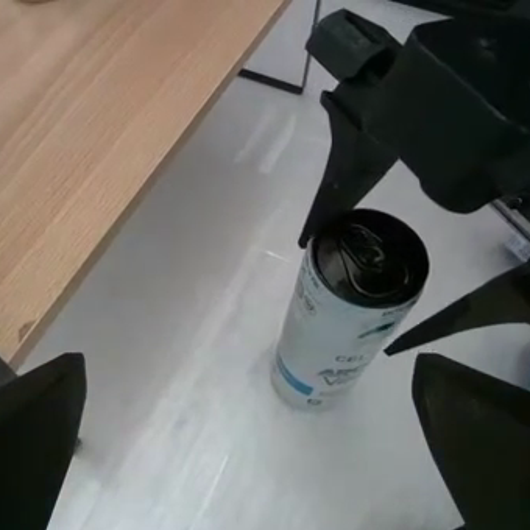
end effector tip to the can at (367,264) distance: 0.142 m.
